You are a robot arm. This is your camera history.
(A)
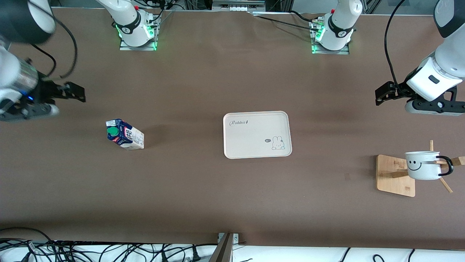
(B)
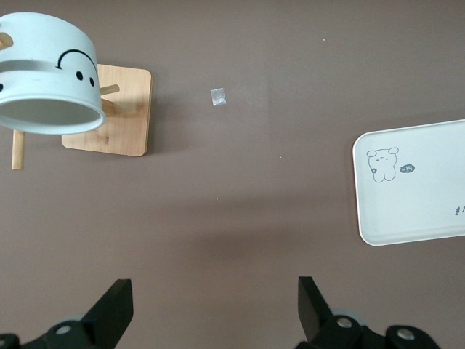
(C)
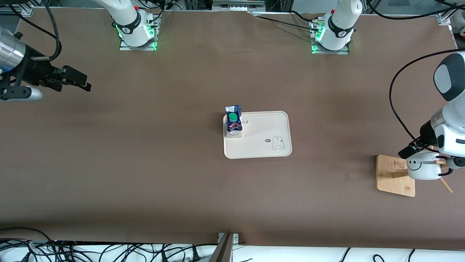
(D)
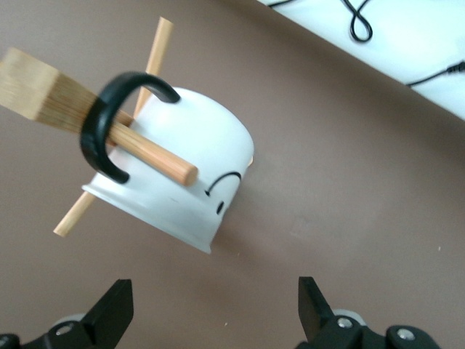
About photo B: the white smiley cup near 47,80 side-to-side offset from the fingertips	15 cm to the left
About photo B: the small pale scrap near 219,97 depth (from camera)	53 cm
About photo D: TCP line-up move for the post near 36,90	8 cm to the left; 10 cm up
